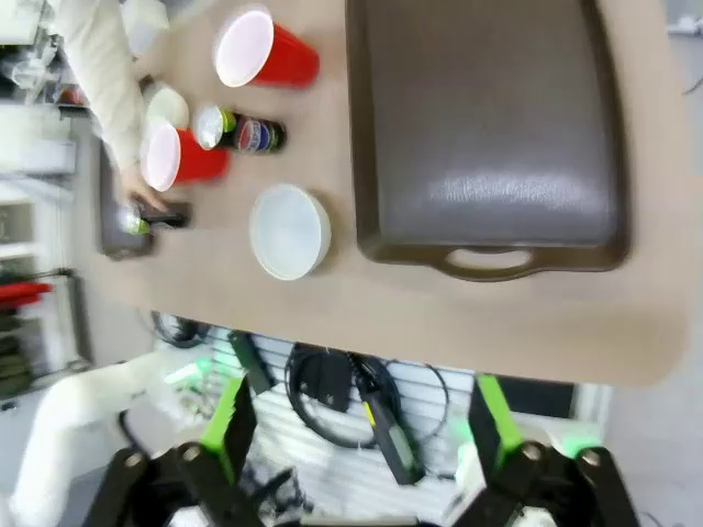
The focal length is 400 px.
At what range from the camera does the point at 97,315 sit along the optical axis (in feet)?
10.051

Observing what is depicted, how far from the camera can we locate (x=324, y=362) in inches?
26.93

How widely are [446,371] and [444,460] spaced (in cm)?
16.3

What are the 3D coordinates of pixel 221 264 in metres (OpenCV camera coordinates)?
(-0.216, -0.013, 0.608)

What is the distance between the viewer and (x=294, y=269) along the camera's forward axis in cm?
49.3

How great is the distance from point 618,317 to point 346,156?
0.349 meters

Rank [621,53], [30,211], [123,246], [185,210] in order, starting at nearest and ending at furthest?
[621,53] < [185,210] < [123,246] < [30,211]

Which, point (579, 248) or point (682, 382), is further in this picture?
point (682, 382)

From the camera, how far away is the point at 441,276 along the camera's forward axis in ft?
1.371

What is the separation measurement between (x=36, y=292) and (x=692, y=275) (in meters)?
4.453

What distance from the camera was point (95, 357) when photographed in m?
3.240

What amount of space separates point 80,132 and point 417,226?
3899mm

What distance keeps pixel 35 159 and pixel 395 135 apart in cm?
383.7

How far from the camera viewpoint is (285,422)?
30.89 inches

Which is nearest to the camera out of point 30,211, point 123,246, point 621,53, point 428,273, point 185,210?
point 621,53

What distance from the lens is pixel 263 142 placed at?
47.1 centimetres

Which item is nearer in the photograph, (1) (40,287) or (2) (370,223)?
(2) (370,223)

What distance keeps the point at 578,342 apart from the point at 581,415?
0.684 ft

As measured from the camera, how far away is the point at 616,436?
1032mm

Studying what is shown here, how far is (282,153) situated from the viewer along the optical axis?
512 mm

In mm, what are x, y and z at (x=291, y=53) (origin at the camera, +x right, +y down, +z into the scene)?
(-77, -256, 413)

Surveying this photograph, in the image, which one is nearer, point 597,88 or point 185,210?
point 597,88

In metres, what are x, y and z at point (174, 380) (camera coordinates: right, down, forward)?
(-0.437, 0.258, 0.856)
